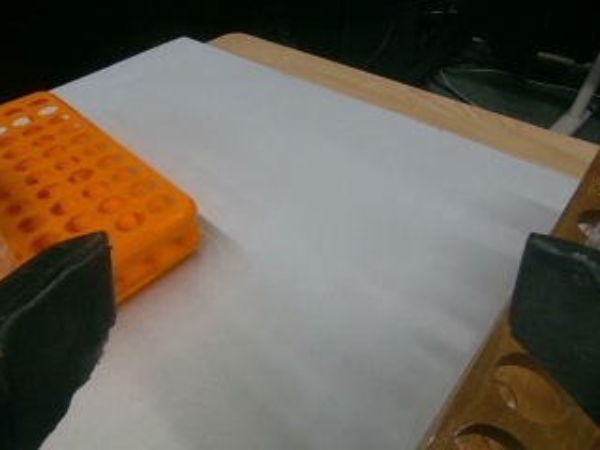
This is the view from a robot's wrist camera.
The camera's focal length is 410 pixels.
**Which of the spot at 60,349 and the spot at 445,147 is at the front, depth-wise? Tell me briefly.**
The spot at 60,349 is nearer the lens.

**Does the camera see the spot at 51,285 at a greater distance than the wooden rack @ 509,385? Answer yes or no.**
No

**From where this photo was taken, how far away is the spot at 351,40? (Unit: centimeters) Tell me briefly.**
I'd say 150.9 centimetres.

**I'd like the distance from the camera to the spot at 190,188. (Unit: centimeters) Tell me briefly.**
Estimated at 33.7 centimetres.

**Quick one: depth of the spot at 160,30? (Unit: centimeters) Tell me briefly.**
The camera is 123.3 centimetres from the spot at 160,30.

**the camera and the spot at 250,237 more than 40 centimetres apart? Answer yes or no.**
No

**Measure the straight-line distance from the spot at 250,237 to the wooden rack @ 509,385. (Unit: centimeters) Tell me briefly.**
My estimate is 19.6 centimetres.

